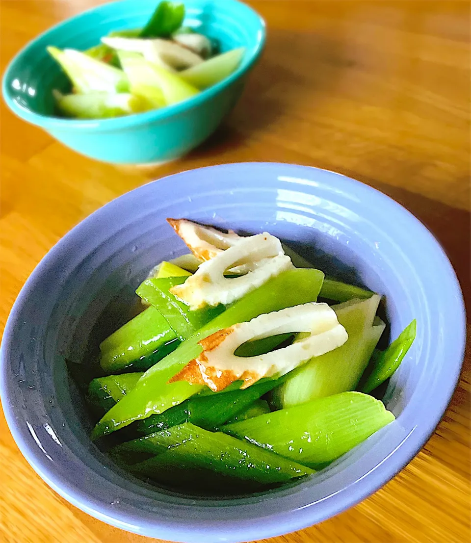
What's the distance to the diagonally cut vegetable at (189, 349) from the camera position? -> roughly 22.7 centimetres
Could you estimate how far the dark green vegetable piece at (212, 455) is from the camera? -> roughly 22.0 centimetres
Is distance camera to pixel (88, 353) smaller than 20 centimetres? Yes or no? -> no
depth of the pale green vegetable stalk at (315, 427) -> roughly 21.3 centimetres
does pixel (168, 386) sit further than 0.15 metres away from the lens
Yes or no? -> yes
